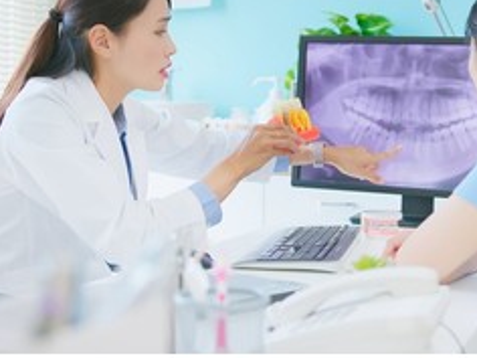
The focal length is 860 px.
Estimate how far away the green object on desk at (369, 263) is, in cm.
130.0
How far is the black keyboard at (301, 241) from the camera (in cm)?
176.4
